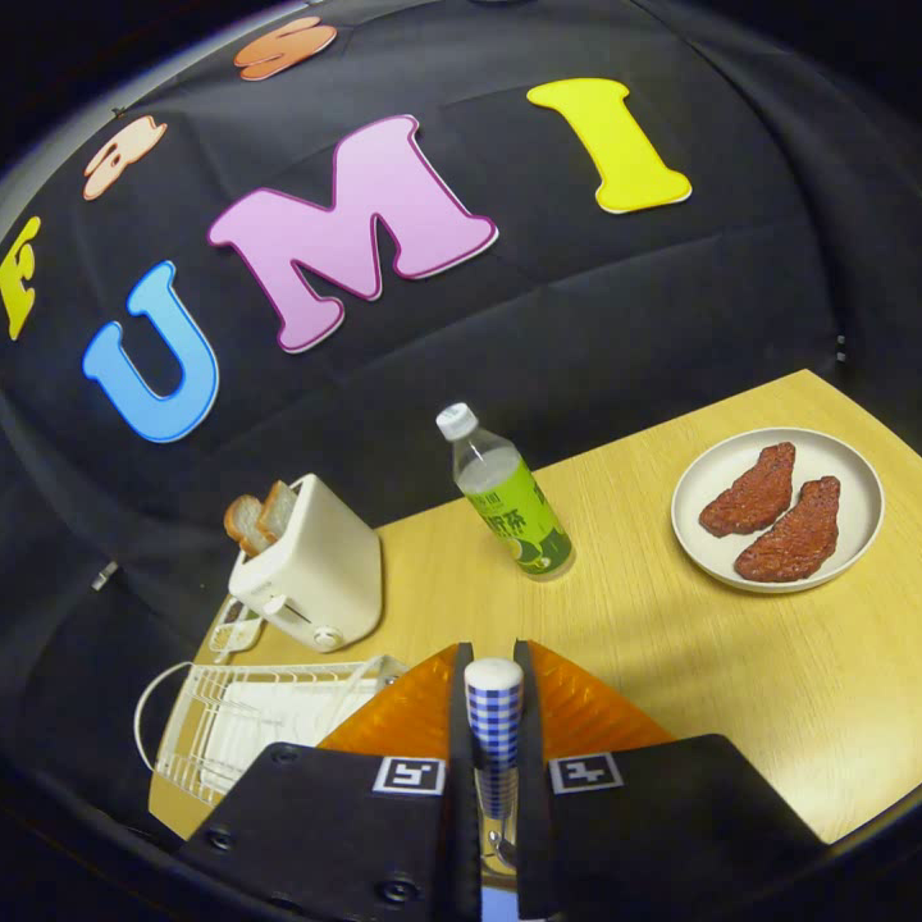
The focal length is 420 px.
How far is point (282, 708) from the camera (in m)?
0.381
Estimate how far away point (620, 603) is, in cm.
33.4
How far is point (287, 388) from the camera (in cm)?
54.3
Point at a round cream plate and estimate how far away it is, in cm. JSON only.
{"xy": [777, 509], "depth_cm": 30.5}
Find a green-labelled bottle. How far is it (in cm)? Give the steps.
Pixel: (506, 493)
Edges: (475, 508), (530, 470)
Span in the image = √((530 − 475)² + (508 − 470)²) = 67 px
Physical span ≈ 5.5 cm
Distance = focal length × physical span ÷ span in the image = 420 × 5.5 ÷ 67 = 34.5 cm
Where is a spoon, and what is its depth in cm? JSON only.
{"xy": [494, 724], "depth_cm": 8.1}
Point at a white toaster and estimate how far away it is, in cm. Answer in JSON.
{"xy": [307, 570], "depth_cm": 37.3}
